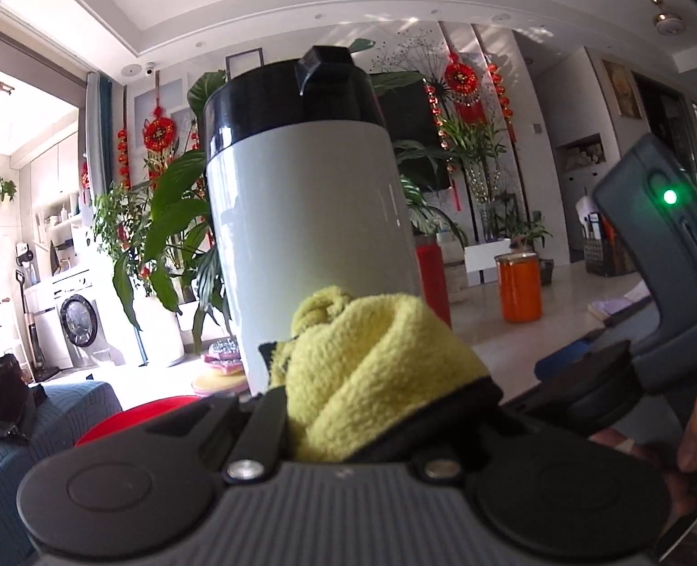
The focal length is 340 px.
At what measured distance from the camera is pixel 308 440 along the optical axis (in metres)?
0.074

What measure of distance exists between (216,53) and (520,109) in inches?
103.73

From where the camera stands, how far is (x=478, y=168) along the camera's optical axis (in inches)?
93.53

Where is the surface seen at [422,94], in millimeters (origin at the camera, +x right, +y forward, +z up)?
(554, 2196, 1414)

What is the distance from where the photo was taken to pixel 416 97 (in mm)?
2201

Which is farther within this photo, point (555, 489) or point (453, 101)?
point (453, 101)

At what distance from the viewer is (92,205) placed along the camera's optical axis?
2.235 metres

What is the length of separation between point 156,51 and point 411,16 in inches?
83.05

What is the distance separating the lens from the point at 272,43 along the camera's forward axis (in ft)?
7.227

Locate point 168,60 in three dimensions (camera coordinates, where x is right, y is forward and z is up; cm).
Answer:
(-152.3, 209.3, 192.0)

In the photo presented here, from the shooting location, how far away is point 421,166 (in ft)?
7.526

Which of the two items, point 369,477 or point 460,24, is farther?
point 460,24

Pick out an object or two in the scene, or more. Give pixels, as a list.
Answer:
- white container (304,245)

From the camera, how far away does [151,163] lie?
2273 millimetres

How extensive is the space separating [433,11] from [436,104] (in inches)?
36.62

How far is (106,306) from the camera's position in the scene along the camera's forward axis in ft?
8.179

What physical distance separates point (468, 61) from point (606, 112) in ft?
5.689

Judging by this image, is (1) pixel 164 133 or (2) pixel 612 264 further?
(1) pixel 164 133
